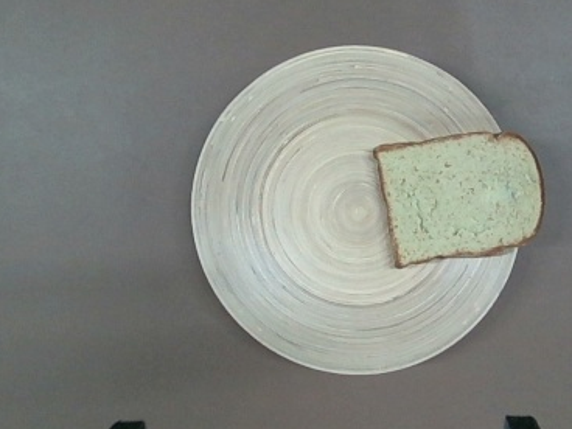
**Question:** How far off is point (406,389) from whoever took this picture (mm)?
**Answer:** approx. 593mm

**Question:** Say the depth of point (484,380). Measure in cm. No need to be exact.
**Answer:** approx. 58cm

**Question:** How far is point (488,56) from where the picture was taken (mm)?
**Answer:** approx. 550mm

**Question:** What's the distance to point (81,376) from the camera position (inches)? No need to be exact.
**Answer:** approx. 25in

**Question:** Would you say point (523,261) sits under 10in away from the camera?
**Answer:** no

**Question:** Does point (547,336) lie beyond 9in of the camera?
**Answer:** yes

